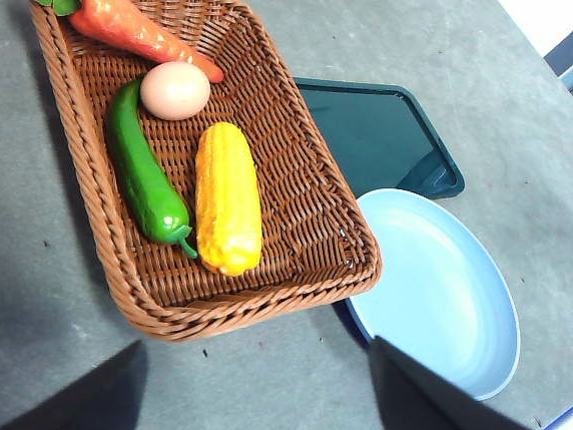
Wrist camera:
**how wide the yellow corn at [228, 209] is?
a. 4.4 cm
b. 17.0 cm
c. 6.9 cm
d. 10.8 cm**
a

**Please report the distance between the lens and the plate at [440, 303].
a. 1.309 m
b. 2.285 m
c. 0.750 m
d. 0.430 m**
d

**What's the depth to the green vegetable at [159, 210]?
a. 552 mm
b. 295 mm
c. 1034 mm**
b

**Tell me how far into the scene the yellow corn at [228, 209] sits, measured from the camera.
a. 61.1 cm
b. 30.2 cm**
b

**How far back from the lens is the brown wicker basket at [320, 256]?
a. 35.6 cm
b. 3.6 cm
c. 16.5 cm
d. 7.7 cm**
a

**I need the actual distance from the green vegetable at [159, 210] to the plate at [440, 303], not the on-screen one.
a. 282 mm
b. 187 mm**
a

